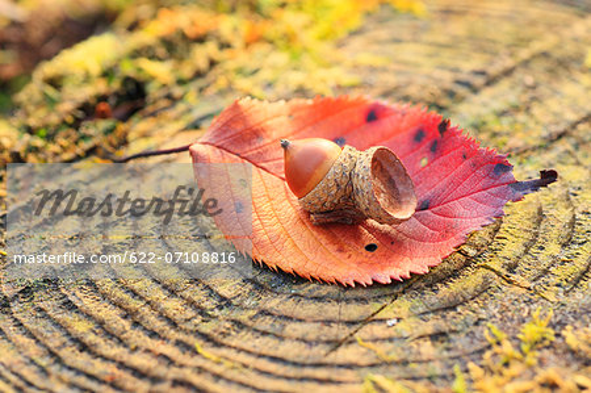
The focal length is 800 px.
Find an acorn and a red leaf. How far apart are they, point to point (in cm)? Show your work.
Acorn: pixel (348, 182), depth ≈ 15.7 cm
Red leaf: pixel (367, 245), depth ≈ 15.9 cm
Offset in the image plane ≈ 1.3 cm
Depth offset = 15.9 − 15.7 = 0.2 cm
Distance = √(offset in the image plane² + depth offset²) = √(1.3² + 0.2²) = 1.3 cm
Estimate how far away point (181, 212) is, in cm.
17.7
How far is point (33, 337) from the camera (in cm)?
15.0
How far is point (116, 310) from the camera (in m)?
0.15
